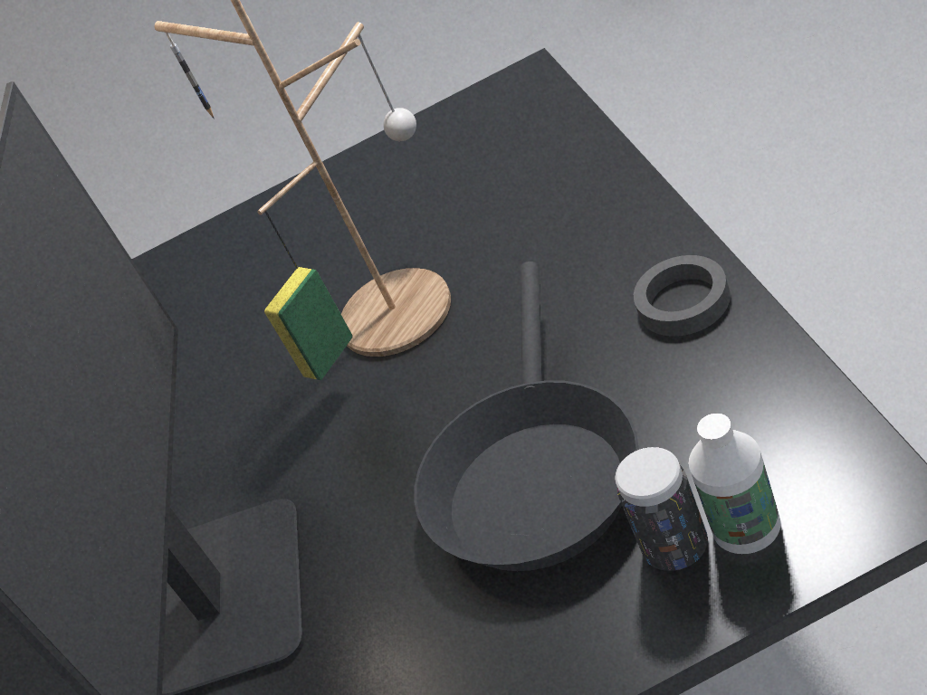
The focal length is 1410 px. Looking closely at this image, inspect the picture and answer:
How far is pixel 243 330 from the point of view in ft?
6.002

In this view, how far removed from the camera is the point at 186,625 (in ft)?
4.875

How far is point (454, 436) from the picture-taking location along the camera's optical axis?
4.973 ft

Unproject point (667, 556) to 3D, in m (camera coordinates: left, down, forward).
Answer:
(-0.191, 0.197, 1.319)

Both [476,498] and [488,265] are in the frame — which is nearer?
[476,498]

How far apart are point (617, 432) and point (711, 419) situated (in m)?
0.209

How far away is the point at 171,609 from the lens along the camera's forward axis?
1.510 meters

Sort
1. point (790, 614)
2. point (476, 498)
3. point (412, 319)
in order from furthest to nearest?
point (412, 319), point (476, 498), point (790, 614)

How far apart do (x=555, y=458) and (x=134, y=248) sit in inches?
82.99

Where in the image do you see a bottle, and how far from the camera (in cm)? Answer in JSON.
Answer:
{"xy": [733, 487], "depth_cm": 125.9}

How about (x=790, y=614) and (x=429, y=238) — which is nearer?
(x=790, y=614)

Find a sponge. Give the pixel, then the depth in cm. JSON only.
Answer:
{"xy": [309, 323], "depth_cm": 157.7}

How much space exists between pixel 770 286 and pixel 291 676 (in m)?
1.436

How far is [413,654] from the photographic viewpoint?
4.506 ft

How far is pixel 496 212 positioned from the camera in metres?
1.826

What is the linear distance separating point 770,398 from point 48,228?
0.742 m

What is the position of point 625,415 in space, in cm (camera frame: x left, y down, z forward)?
(-16.6, 7.0, 143.8)

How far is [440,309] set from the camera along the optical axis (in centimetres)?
170.5

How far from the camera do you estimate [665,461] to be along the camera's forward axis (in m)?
1.284
